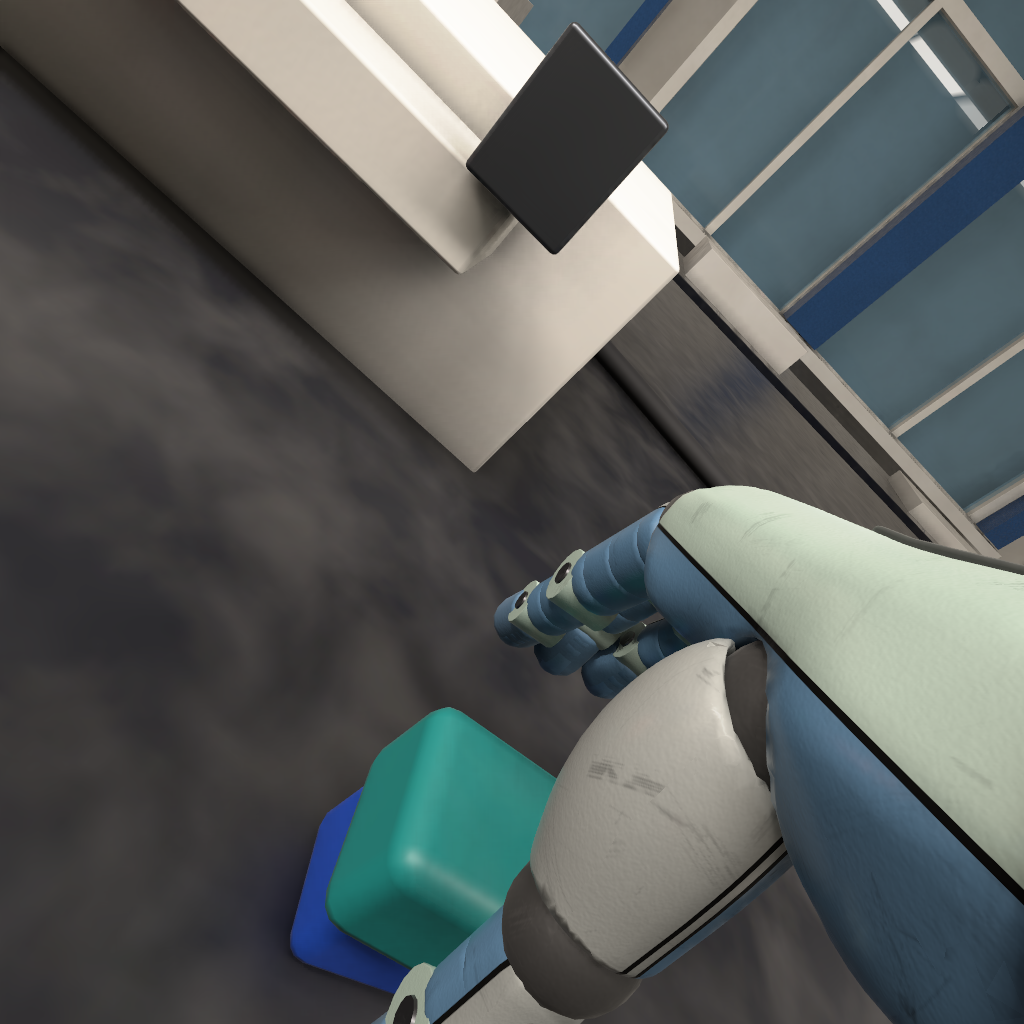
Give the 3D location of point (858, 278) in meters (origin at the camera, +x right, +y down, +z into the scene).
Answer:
(1.504, -1.014, 3.003)

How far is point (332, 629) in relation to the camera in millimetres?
213

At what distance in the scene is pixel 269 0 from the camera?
21.4 centimetres

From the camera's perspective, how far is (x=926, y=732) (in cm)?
5.4

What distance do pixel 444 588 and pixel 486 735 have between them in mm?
121

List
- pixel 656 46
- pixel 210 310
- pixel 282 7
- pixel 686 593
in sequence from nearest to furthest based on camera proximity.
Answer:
1. pixel 686 593
2. pixel 282 7
3. pixel 210 310
4. pixel 656 46

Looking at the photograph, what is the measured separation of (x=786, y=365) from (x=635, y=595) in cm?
258.1

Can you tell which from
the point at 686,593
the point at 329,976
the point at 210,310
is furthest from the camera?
the point at 210,310

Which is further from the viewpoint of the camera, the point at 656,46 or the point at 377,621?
the point at 656,46

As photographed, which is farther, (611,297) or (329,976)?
(611,297)

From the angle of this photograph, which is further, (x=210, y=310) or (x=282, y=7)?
(x=210, y=310)

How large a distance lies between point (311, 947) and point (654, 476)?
1.393 feet

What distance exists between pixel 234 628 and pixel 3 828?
69 mm

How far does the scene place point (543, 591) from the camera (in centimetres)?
15.8

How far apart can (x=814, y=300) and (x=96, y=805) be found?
3.416 metres

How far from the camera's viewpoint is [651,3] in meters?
2.694

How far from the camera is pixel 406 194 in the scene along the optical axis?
9.17 inches

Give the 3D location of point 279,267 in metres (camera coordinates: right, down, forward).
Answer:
(-0.103, -0.108, 0.305)

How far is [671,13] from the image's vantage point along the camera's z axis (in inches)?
115.97

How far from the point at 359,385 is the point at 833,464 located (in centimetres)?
120.4

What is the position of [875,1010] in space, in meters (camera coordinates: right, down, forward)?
(0.150, 0.206, 0.286)

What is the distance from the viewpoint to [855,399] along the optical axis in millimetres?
3252

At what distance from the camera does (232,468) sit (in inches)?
8.89
